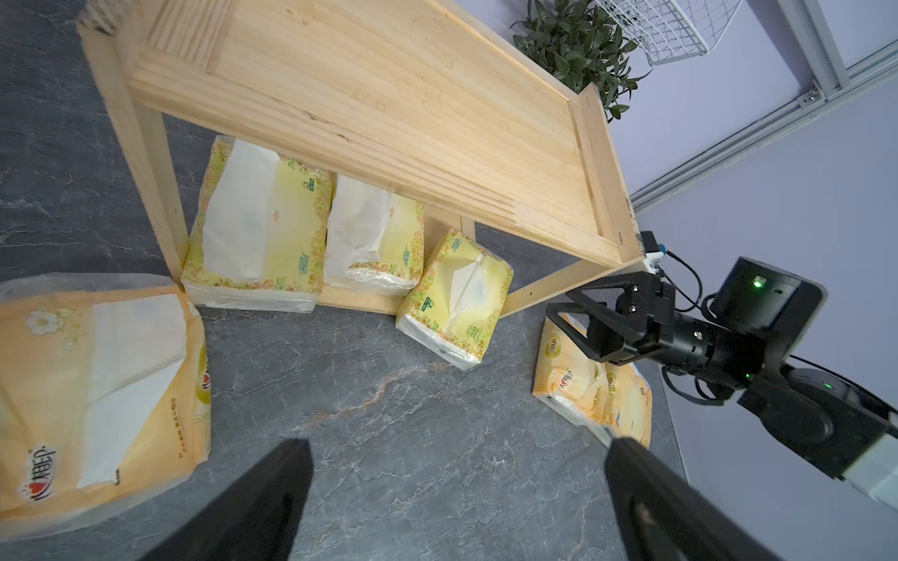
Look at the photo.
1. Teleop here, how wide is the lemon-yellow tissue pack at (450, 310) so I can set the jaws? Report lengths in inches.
3.8 in
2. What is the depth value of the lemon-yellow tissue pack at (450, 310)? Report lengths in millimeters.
335 mm
